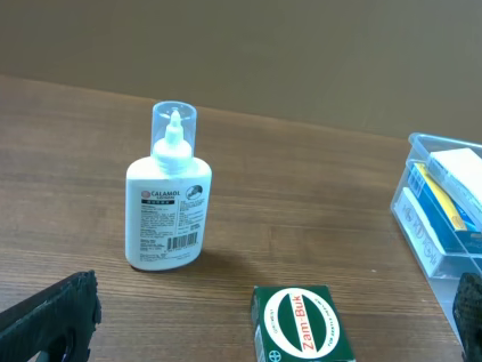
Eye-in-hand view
If the camera-carrying gripper advances 0.36 m, do the fingertips stop short of the point even with the bottle? Return JSON. -> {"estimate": false}
Seen from the wrist camera, is moving the green Zam-Buk box near (x=299, y=329) toward the bottle a move to the right or to the left? Return JSON. -> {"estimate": "left"}
In the displayed image, does the green Zam-Buk box near (x=299, y=329) lie down or up relative to the bottle? Return JSON. -> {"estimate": "down"}
